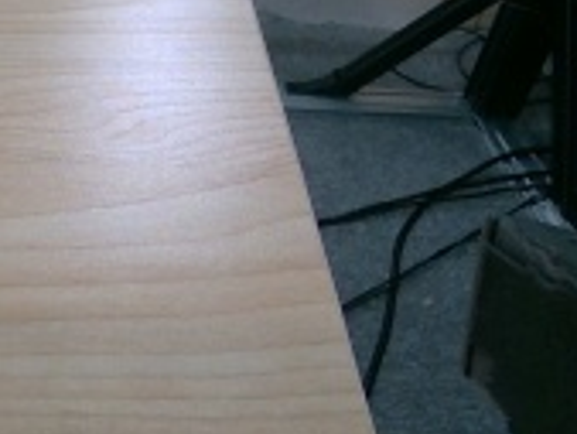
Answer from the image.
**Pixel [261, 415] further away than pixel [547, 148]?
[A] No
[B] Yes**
A

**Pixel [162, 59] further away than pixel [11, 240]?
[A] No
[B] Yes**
B

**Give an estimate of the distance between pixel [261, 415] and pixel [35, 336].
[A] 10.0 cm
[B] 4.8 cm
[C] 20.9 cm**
B

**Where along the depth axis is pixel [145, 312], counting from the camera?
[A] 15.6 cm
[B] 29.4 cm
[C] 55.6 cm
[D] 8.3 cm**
A

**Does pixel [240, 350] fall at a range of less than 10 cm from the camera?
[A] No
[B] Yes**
A

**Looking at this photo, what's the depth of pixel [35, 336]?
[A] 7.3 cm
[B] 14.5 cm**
B

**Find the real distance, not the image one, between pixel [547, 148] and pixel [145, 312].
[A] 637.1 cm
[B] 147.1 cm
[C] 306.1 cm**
B

